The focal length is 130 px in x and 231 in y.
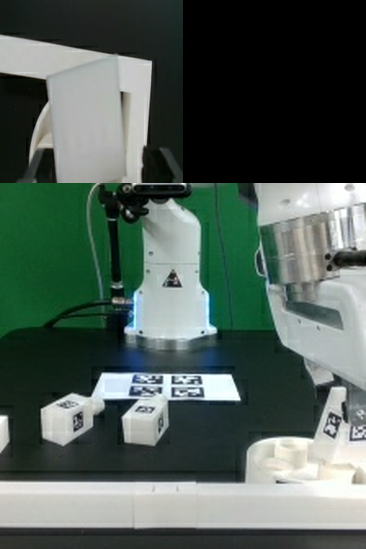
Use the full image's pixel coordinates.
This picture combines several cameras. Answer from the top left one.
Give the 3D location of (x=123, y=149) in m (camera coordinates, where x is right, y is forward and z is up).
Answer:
(0.016, 0.065, -0.017)

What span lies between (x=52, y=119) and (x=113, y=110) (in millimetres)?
30

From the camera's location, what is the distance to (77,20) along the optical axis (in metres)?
0.157

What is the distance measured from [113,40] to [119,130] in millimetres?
107

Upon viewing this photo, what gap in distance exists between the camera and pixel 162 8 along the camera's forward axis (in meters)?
0.161

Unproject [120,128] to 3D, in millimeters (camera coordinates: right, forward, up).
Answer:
(14, 65, -11)

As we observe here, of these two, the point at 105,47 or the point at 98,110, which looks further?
the point at 105,47

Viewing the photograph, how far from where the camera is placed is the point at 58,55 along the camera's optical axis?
0.128 m

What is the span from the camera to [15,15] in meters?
0.153

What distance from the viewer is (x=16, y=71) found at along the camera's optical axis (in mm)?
128

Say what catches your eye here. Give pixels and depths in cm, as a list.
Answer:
- white rectangular plastic block (86,122): 6.4 cm

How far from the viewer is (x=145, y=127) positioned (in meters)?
0.138

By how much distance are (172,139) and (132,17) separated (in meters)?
0.105

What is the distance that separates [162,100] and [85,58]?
0.353 ft

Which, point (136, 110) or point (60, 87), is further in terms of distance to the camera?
point (136, 110)

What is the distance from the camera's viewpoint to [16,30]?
15.4cm

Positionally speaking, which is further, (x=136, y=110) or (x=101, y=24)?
(x=101, y=24)

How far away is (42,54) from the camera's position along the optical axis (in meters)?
0.128
